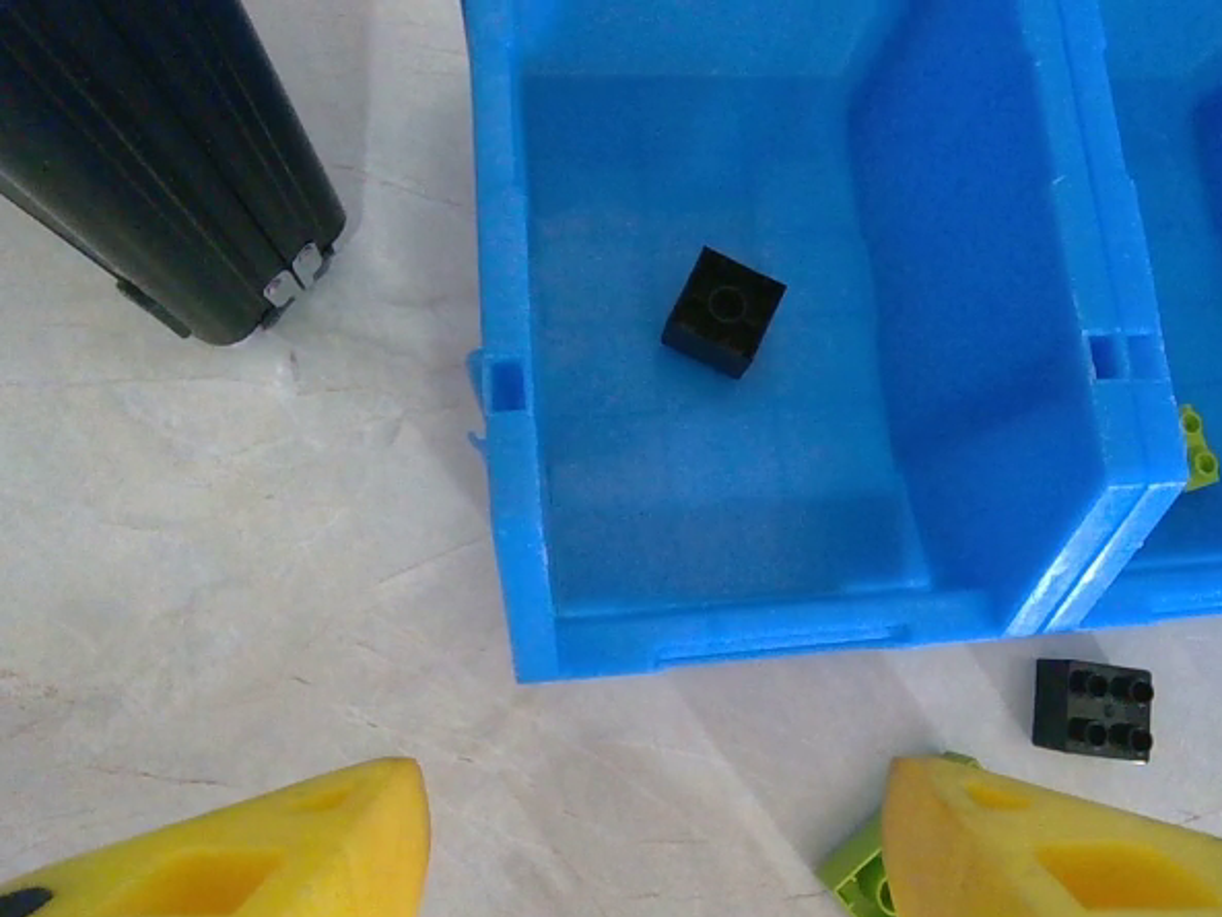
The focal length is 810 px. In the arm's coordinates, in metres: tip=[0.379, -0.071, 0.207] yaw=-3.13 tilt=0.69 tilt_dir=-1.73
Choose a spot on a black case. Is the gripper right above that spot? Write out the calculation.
Black case: at (153, 139)
Where the gripper would land: (578, 722)
Error right in the picture ≈ -0.101 m
Error up in the picture ≈ 0.134 m
Picture right, in the arm's axes = (cos(yaw), sin(yaw)) = (cos(-3.13), sin(-3.13)) = (-1.000, -0.012)
Picture up, in the arm's axes = (-sin(yaw), cos(yaw)) = (0.012, -1.000)
Move = error right × picture right + error up × picture up = -0.101 × (-1.000, -0.012) + 0.134 × (0.012, -1.000) = (0.103, -0.133) m
Target = tip + move = (0.379, -0.071) + (0.103, -0.133) = (0.482, -0.204) m
Distance to move = √(0.103² + (-0.133)²) = 0.168 m
Lined up (within 0.02 m)? 0.168 ≥ 0.02, so no
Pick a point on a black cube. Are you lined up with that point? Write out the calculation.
Black cube: at (726, 308)
Where the gripper would land: (578, 722)
Error right in the picture ≈ 0.050 m
Error up in the picture ≈ 0.139 m
Picture right, in the arm's axes = (cos(yaw), sin(yaw)) = (cos(-3.13), sin(-3.13)) = (-1.000, -0.012)
Picture up, in the arm's axes = (-sin(yaw), cos(yaw)) = (0.012, -1.000)
Move = error right × picture right + error up × picture up = 0.050 × (-1.000, -0.012) + 0.139 × (0.012, -1.000) = (-0.048, -0.140) m
Target = tip + move = (0.379, -0.071) + (-0.048, -0.140) = (0.331, -0.211) m
Distance to move = √((-0.048)² + (-0.140)²) = 0.148 m
Lined up (within 0.02 m)? 0.148 ≥ 0.02, so no
